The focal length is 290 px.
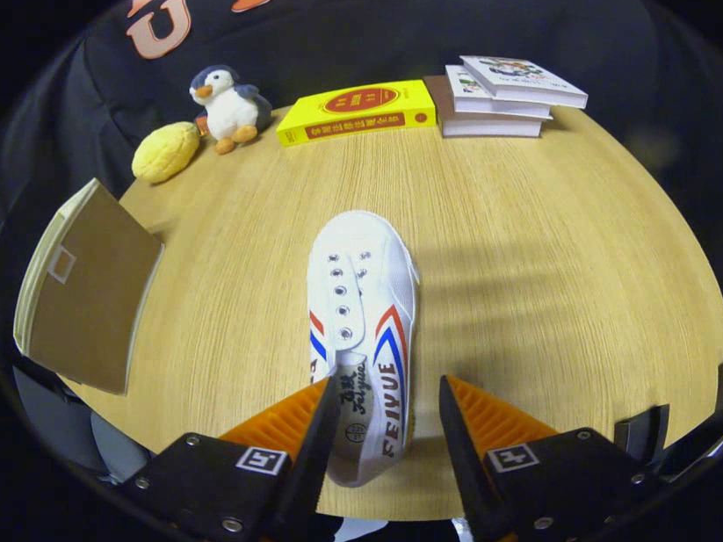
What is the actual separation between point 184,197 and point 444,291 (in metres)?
0.48

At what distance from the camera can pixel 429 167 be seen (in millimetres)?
338

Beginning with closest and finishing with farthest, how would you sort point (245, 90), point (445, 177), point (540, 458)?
1. point (540, 458)
2. point (445, 177)
3. point (245, 90)

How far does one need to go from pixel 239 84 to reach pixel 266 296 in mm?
502

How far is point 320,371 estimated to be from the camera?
0.538 feet

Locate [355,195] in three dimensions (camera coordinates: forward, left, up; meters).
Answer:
(0.335, 0.008, 0.103)

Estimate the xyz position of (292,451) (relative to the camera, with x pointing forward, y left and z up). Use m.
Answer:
(0.081, 0.026, -0.073)

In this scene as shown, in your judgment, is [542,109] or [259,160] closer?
[542,109]

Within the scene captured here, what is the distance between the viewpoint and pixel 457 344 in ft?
0.70

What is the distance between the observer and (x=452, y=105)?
1.192ft

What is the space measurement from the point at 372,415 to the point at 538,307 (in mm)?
172

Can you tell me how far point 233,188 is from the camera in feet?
1.35

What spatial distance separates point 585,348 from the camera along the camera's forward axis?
182mm

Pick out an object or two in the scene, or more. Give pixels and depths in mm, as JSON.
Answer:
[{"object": "round wooden table", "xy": [536, 290], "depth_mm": 222}, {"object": "yellow lumpy toy", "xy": [165, 152], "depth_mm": 455}, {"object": "yellow book", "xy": [356, 112], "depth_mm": 396}, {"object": "small penguin toy", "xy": [227, 107], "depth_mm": 435}, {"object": "white shoe", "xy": [362, 325], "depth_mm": 175}]

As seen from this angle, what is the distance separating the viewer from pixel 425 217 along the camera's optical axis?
0.962ft

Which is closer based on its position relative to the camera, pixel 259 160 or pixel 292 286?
pixel 292 286

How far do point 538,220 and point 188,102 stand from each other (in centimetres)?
107.1

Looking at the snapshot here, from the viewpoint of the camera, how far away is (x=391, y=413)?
0.15 m
